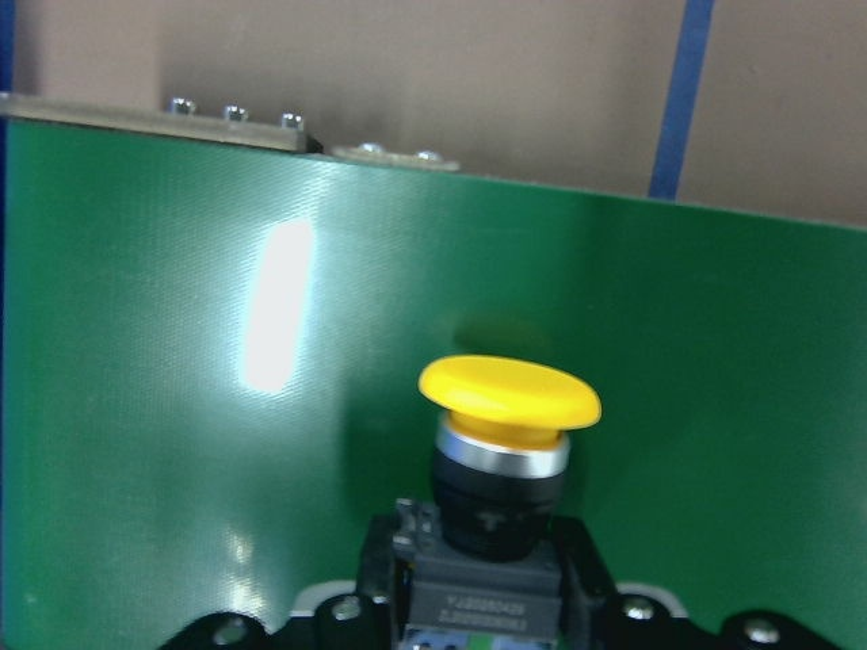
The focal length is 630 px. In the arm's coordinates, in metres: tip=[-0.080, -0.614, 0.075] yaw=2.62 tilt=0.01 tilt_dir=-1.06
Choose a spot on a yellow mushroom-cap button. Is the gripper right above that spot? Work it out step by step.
Yellow mushroom-cap button: pixel (507, 402)
Where the gripper would land: (485, 552)
Gap right in the image ≈ 0.005 m
Gap up in the image ≈ 0.044 m
Image right, in the arm's axes = (cos(yaw), sin(yaw)) = (cos(2.62), sin(2.62)) = (-0.867, 0.498)
Image up, in the arm's axes = (-sin(yaw), cos(yaw)) = (-0.498, -0.867)
Move = gap right · image right + gap up · image up = 0.005 · (-0.867, 0.498) + 0.044 · (-0.498, -0.867) = (-0.026, -0.036) m
New position = tip + move = (-0.080, -0.614) + (-0.026, -0.036) = (-0.106, -0.650) m
Length of the move = √((-0.026)² + (-0.036)²) = 0.044 m
Lined up (within 0.02 m)? 0.044 ≥ 0.02, so no
